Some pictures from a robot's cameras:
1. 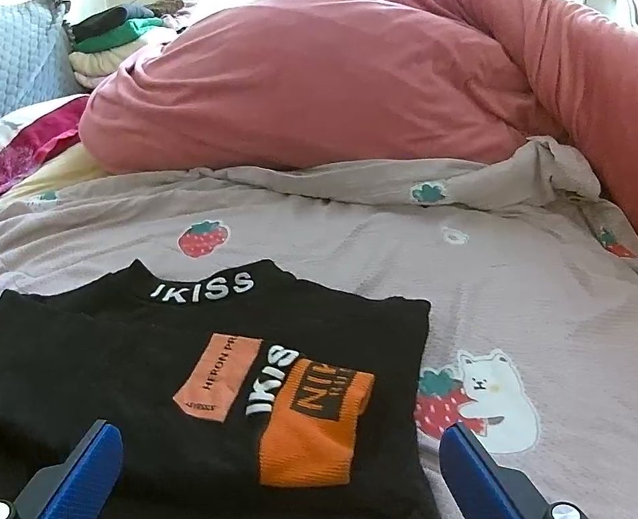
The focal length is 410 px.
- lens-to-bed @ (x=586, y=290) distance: 13.3 inches.
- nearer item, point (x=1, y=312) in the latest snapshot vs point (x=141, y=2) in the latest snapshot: Point (x=1, y=312) in the latest snapshot.
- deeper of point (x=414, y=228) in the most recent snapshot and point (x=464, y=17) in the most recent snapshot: Point (x=464, y=17) in the most recent snapshot.
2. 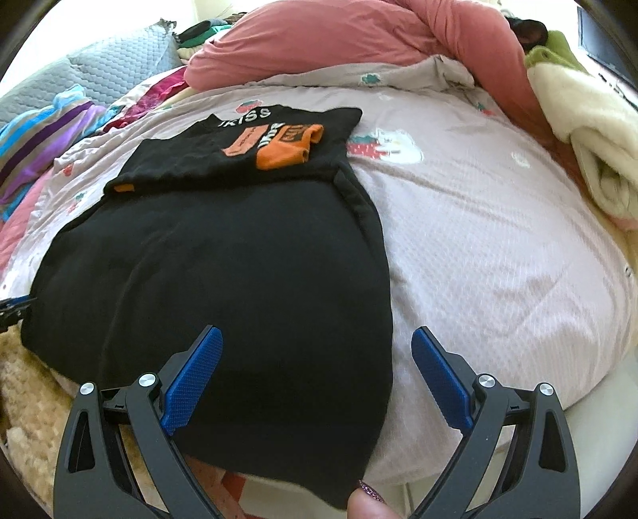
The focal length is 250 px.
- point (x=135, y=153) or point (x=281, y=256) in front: Point (x=281, y=256).
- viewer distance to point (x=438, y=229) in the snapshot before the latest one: 17.4 inches.
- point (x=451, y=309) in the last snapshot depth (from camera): 5.1 inches.
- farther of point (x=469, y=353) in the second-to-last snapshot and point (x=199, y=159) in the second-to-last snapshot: Point (x=199, y=159) in the second-to-last snapshot.
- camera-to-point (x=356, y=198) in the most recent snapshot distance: 7.4 inches.
